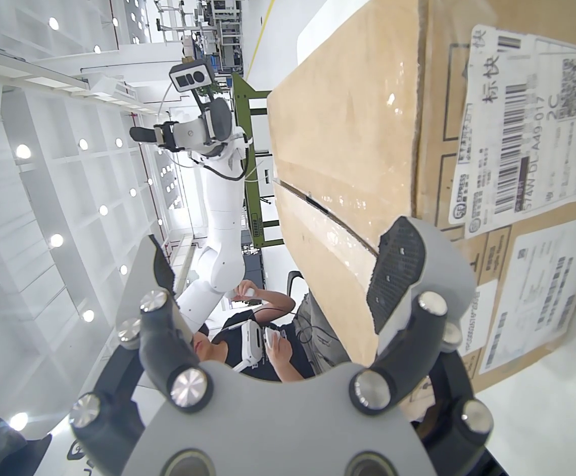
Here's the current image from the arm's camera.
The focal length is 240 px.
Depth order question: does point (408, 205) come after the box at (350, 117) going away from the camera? no
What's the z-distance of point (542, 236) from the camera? About 0.115 m.
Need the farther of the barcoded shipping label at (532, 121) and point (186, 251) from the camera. Point (186, 251) is the farther one.
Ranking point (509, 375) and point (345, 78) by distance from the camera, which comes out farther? Point (509, 375) is more distant.
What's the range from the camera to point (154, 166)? The camera is 6.499 m from point (154, 166).
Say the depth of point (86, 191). Looks like 4.591 m.
